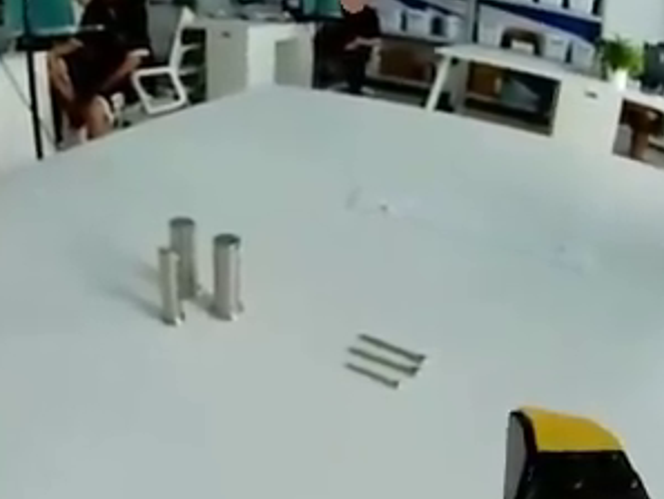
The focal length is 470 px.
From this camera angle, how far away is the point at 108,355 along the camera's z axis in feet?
0.981

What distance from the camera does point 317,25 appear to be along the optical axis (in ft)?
13.159

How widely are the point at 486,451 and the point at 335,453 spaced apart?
3.83 inches

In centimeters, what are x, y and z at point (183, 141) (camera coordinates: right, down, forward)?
(-23.5, -17.4, 72.1)

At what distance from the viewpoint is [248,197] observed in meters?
0.556

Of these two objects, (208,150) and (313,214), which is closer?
(313,214)

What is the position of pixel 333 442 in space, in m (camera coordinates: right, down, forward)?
(0.005, 0.115, 0.270)

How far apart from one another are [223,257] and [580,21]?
5436mm

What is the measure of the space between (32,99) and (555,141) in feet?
6.239

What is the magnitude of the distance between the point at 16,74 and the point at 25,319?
193.9 cm

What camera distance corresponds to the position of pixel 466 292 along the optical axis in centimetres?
42.6

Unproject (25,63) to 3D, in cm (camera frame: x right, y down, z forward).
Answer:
(-133.5, -83.3, 166.8)

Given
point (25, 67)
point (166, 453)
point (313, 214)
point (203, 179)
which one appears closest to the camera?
point (166, 453)

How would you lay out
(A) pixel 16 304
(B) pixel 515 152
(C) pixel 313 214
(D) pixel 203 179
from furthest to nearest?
1. (B) pixel 515 152
2. (D) pixel 203 179
3. (C) pixel 313 214
4. (A) pixel 16 304

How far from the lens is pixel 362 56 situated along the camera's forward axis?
420.2 cm

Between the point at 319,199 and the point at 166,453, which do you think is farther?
the point at 319,199

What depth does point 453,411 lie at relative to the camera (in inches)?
11.80

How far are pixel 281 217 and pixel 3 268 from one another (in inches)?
11.68

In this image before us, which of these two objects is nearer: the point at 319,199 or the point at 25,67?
the point at 319,199

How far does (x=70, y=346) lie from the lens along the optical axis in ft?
0.978

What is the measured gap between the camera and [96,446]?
233 millimetres

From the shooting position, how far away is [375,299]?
402 millimetres

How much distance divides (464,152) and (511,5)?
4816mm
